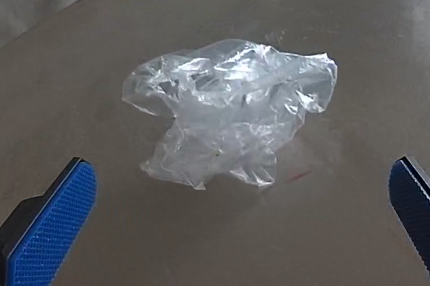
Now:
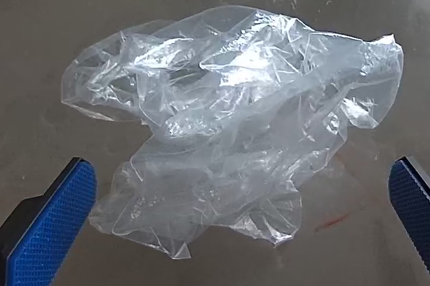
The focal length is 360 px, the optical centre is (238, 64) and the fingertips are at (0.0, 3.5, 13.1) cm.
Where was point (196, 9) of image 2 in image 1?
[209, 42]
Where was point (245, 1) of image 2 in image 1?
[243, 36]
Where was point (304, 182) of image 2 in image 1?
[278, 148]
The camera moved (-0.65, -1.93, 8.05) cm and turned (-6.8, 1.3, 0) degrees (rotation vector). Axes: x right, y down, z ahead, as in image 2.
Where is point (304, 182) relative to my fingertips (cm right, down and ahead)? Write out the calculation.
Match in image 1: (278, 148)
Lens distortion: small
Corrected for the turn = (278, 148) rotated by (6.8, -1.3, 0) degrees = (269, 104)
Shift in y = 104 - 182 = -78 px
Pixels from centre = 104 - 64 = 40 px
Depth = (focal length * move down - pixels from centre * move ahead) / shift = (360 * (-1.93) - 40 * 8.05) / (-78) = (-694.8 - 322) / (-78) = -1016.8 / (-78) = 13.0 cm
Right of the camera ≈ 2.5 cm
Down from the camera ≈ 4.5 cm
From the fingertips = (right, down, depth) - fingertips = (2.5, 4.5, 13.0) - (0.0, 3.5, 13.1) = (2.5, 1.0, -0.1) cm
Between the fingers? maybe
